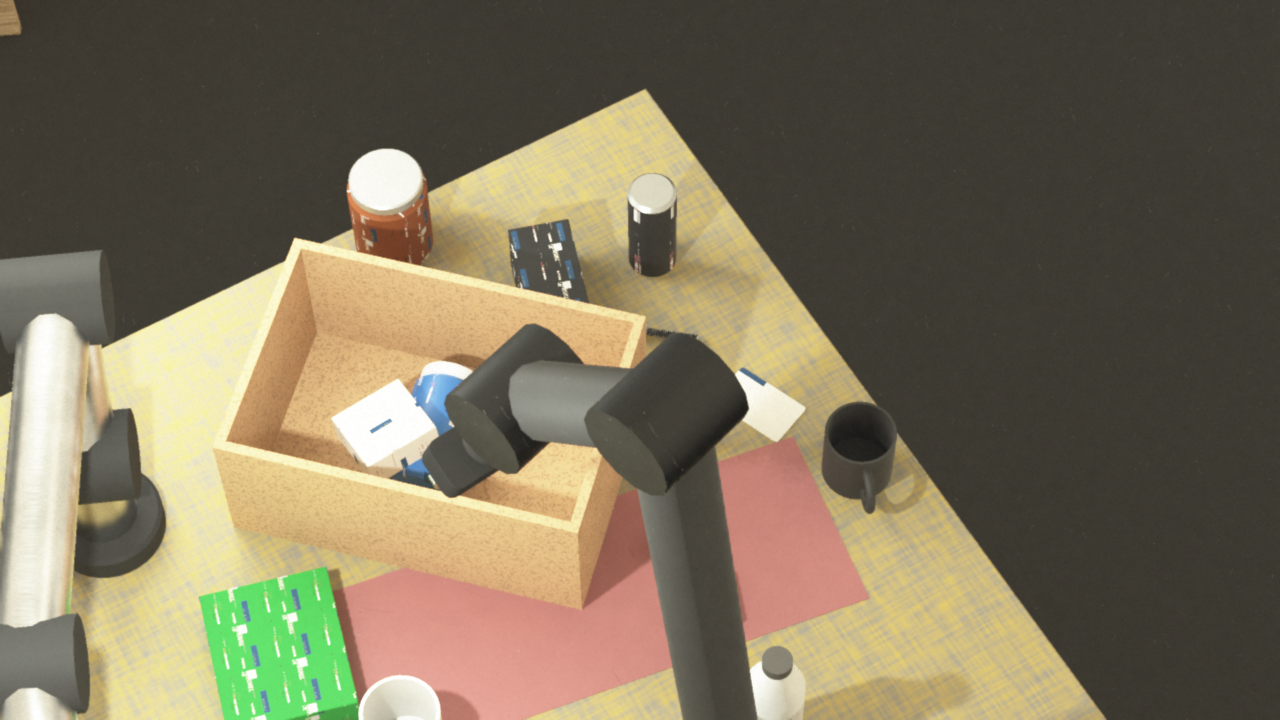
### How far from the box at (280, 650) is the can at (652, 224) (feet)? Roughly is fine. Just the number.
2

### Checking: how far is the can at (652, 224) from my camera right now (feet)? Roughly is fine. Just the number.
10

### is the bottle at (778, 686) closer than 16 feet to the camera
yep

